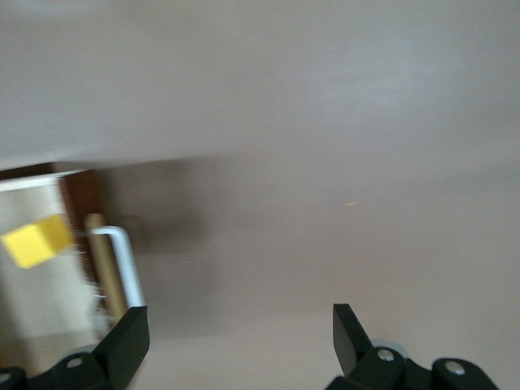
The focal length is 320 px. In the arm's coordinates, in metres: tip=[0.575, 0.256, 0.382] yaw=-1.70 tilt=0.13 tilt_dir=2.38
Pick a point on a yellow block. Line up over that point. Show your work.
Yellow block: at (35, 243)
Spot straight below the gripper: (271, 181)
Offset right in the image ≈ -0.287 m
Offset up in the image ≈ -0.045 m
Image right, in the arm's axes = (cos(yaw), sin(yaw)) = (cos(-1.70), sin(-1.70)) = (-0.129, -0.992)
Image up, in the arm's axes = (-sin(yaw), cos(yaw)) = (0.992, -0.129)
Move = offset right × image right + offset up × image up = -0.287 × (-0.129, -0.992) + (-0.045) × (0.992, -0.129) = (-0.008, 0.291) m
Goal = tip + move = (0.575, 0.256) + (-0.008, 0.291) = (0.567, 0.547) m
Length of the move = √((-0.008)² + 0.291²) = 0.291 m
Lined up before the move (within 0.02 m)? 0.291 ≥ 0.02, so no
